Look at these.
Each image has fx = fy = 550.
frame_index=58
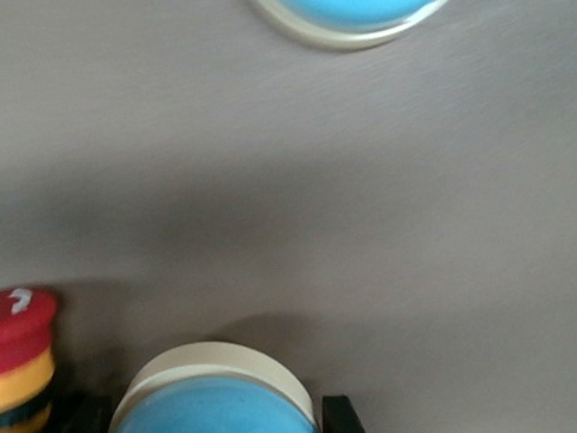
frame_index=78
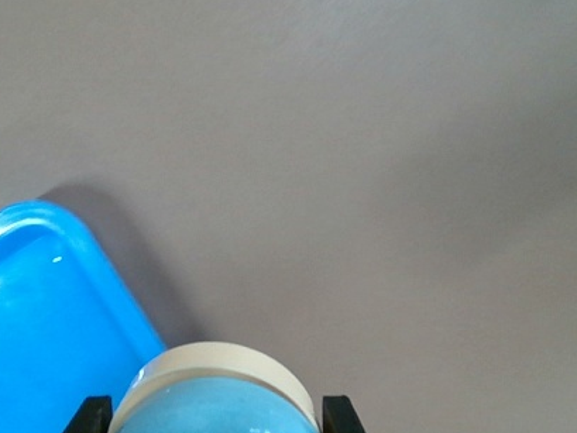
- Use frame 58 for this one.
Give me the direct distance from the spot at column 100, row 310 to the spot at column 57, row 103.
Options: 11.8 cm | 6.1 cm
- 6.1 cm
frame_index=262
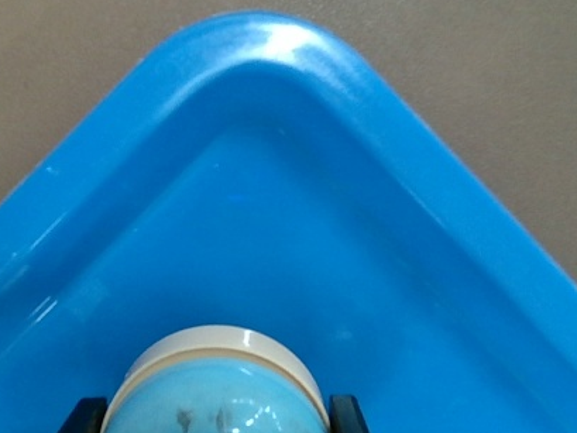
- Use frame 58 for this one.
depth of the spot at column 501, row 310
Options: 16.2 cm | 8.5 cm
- 16.2 cm
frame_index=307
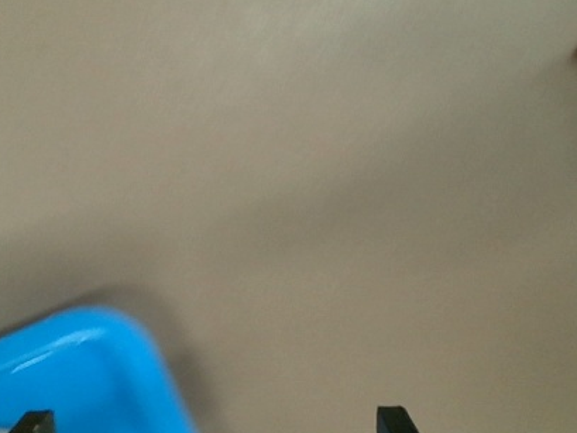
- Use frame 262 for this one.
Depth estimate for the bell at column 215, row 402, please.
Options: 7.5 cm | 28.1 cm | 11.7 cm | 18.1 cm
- 11.7 cm
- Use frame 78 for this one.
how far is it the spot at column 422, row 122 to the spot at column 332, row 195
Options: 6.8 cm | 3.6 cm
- 6.8 cm
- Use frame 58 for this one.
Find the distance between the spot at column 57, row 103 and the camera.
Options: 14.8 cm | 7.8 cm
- 14.8 cm
